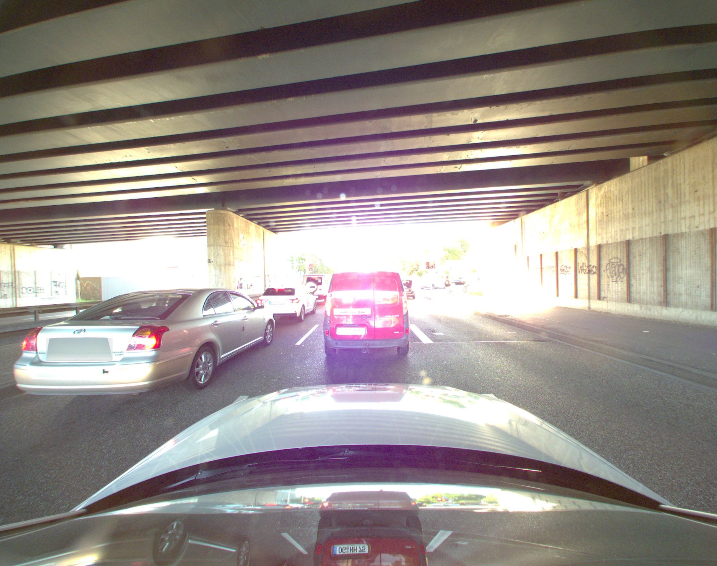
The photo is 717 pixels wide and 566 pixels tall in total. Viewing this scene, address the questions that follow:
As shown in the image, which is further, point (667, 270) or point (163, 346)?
point (667, 270)

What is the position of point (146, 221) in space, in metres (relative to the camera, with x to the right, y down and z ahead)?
(-13.02, -3.56, 16.08)

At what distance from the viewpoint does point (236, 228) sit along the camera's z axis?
13.2 metres

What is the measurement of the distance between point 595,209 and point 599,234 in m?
0.97

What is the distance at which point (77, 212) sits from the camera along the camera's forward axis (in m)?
14.6

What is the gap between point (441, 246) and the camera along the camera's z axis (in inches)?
2705

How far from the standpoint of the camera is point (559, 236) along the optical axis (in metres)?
11.7

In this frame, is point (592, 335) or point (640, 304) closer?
point (592, 335)

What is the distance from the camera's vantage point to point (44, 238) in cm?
1982

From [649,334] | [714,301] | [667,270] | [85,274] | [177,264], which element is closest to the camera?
[649,334]

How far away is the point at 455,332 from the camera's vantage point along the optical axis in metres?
7.81

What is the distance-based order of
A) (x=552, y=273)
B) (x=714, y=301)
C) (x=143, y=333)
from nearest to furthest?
(x=143, y=333), (x=714, y=301), (x=552, y=273)

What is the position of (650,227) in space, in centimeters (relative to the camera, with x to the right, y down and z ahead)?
(853, -158, 799)

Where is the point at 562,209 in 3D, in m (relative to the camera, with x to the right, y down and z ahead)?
(8.53, -3.03, 11.52)

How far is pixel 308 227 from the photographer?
18.7m

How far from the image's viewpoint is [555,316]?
9.11m

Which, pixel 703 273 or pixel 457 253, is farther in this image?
pixel 457 253

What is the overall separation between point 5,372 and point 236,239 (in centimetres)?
964

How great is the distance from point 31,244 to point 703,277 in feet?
130

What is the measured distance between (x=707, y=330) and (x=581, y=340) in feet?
9.38

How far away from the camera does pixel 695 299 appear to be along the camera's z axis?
22.7ft

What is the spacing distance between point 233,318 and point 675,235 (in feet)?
37.1

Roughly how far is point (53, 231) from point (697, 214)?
30637 mm
